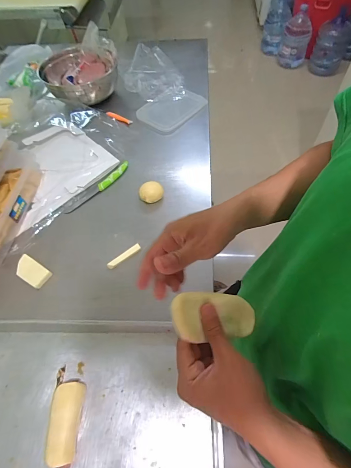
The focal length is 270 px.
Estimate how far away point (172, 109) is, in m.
0.82
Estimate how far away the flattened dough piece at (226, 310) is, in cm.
32.6
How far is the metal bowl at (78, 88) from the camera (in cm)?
85.3
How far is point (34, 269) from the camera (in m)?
0.53
